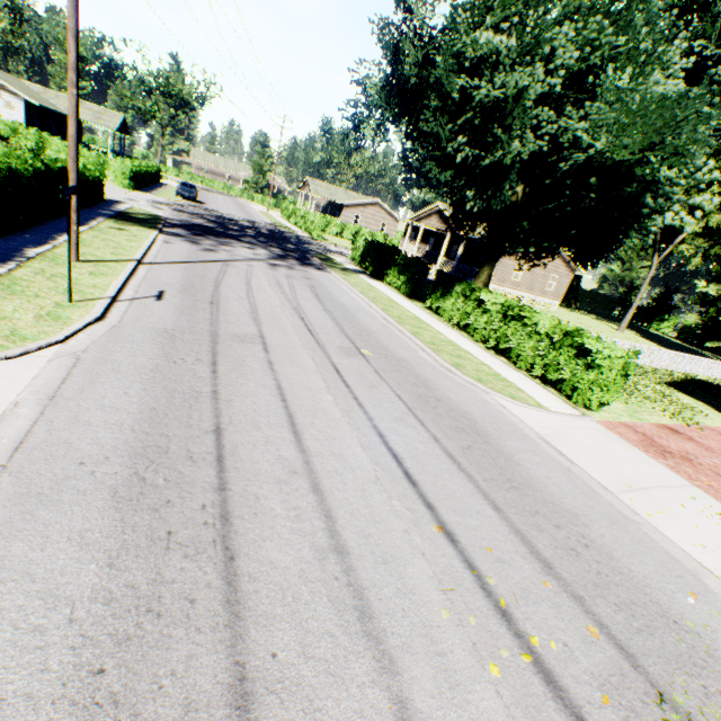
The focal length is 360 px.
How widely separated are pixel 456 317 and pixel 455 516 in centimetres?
1245

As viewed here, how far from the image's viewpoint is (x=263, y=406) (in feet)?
20.4

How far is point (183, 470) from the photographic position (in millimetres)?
4422

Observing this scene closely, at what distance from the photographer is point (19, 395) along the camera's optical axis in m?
4.78

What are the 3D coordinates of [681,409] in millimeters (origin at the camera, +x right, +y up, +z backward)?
(13003, -1988, -14625)

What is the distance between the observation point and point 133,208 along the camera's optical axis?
21234 millimetres

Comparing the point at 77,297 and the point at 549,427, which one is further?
the point at 549,427

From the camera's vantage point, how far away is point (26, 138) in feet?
107

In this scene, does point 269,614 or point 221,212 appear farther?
point 221,212

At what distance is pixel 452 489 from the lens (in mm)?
5594

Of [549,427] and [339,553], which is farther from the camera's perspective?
[549,427]

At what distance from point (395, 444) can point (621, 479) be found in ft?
16.4

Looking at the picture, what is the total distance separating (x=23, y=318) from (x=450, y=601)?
819cm

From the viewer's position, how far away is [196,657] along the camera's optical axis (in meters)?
2.78

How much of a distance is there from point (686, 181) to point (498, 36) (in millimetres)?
7273

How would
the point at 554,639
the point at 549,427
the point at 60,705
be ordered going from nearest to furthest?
1. the point at 60,705
2. the point at 554,639
3. the point at 549,427

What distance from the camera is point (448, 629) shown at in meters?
3.56

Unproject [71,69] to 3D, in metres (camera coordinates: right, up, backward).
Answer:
(-6.64, 6.70, -8.29)

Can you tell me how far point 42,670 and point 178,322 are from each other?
7.04 meters

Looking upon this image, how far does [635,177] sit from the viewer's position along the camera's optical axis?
31.9 ft

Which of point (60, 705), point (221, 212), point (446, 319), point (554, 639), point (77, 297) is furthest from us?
point (221, 212)

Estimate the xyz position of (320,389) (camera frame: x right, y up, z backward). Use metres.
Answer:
(-0.82, -0.59, -7.40)

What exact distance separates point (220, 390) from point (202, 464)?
1.93 meters
